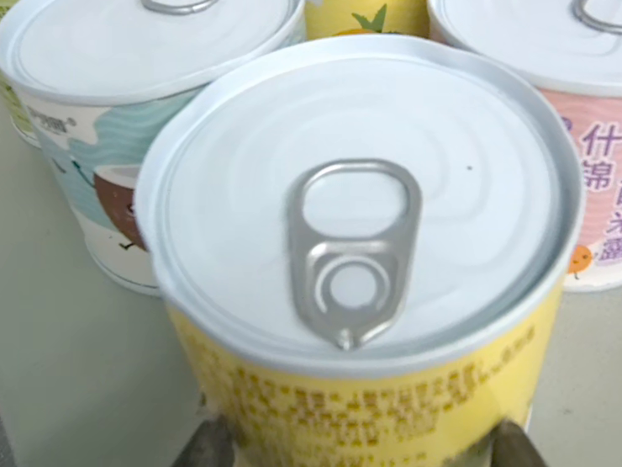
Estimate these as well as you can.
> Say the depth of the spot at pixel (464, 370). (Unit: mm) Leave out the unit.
78
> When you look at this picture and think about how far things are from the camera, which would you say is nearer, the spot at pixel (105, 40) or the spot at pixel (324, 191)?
spot at pixel (324, 191)
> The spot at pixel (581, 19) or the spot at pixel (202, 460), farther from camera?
spot at pixel (581, 19)
